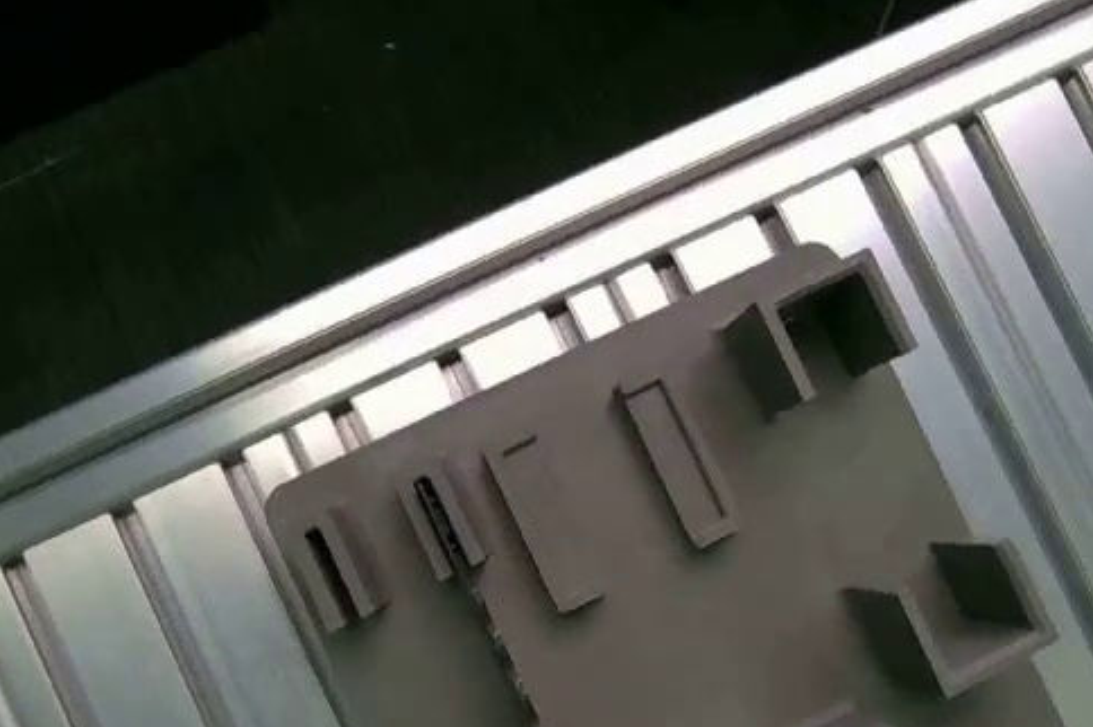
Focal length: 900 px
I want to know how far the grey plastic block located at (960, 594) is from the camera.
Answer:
approx. 0.288 meters
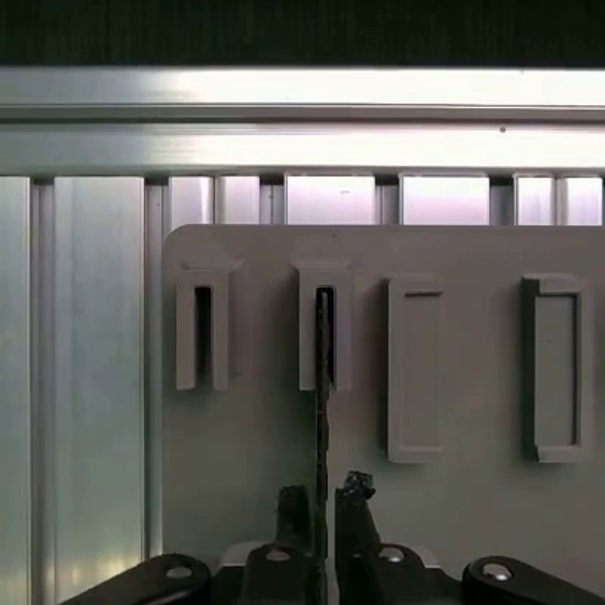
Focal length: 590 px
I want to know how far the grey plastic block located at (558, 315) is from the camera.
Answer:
approx. 0.187 meters
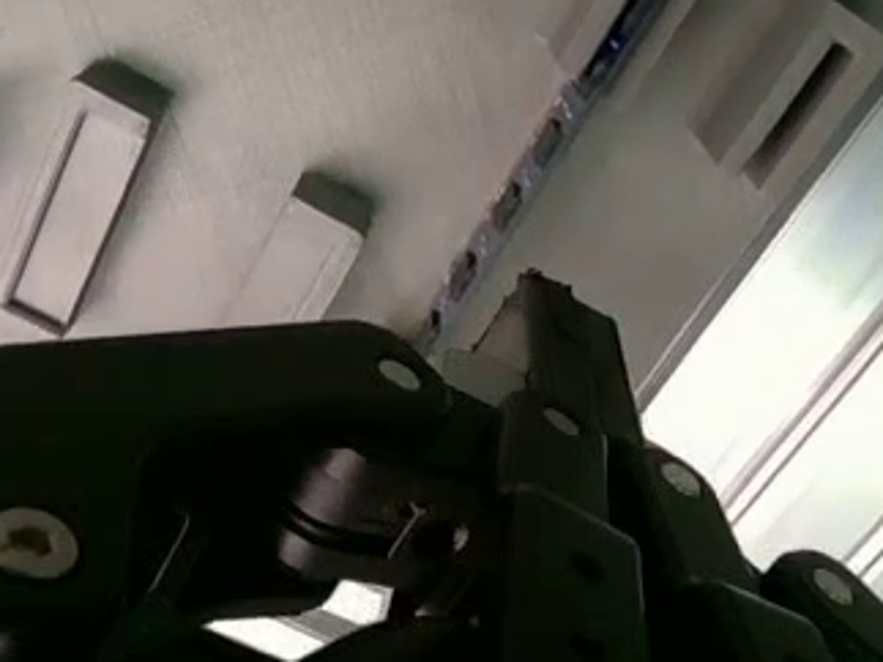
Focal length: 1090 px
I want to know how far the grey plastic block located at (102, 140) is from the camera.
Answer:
approx. 0.215 meters
